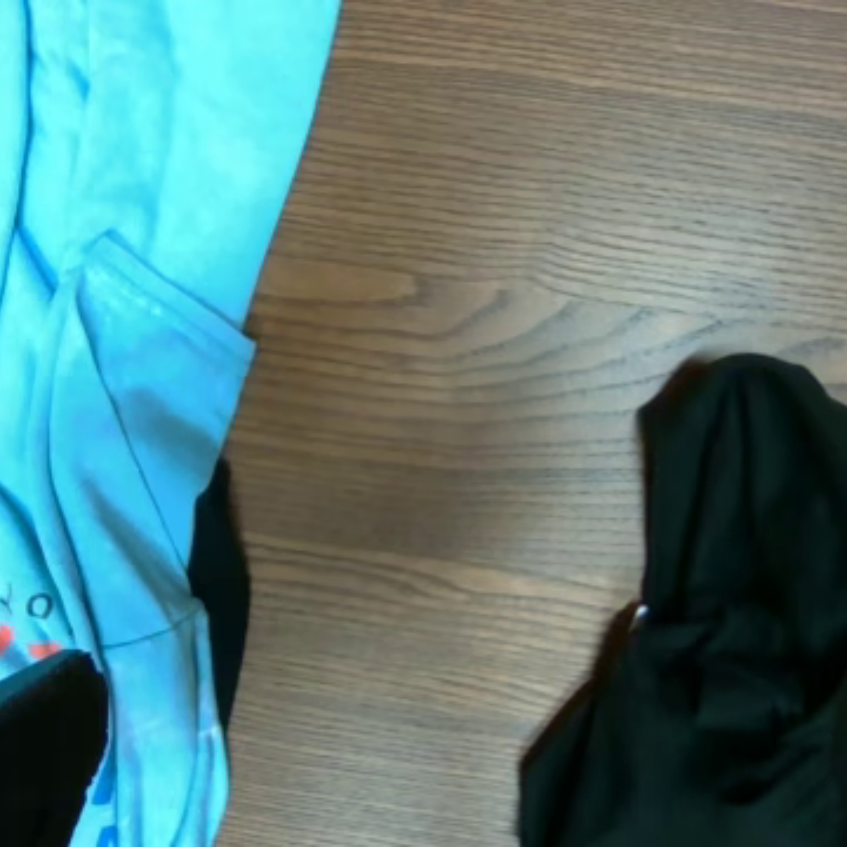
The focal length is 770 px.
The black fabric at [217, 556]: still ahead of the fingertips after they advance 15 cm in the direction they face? yes
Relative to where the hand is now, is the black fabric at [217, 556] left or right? left
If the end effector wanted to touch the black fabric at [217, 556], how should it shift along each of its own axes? left by 11.2 cm, then down by 12.7 cm, then forward by 20.6 cm
